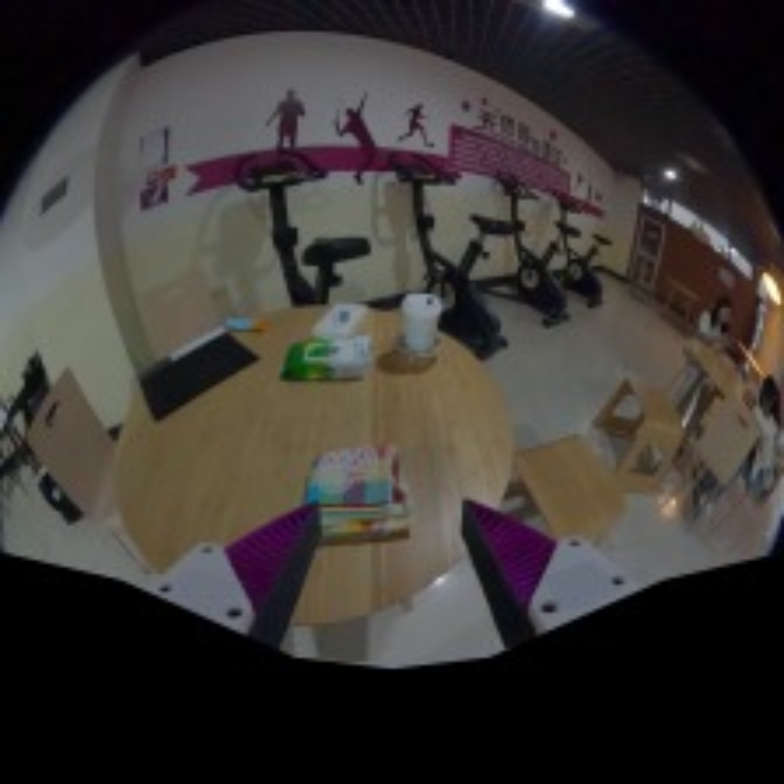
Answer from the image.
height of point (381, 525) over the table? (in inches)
It's 1.1 inches up.
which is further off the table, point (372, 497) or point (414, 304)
It's point (414, 304).
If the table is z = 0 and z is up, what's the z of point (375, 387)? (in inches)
It's 0.0 inches up.
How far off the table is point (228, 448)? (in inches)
It's 0.0 inches up.
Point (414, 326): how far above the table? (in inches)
It's 4.0 inches up.
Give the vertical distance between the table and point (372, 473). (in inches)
It's 2.5 inches up.
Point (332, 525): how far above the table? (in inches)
It's 1.1 inches up.
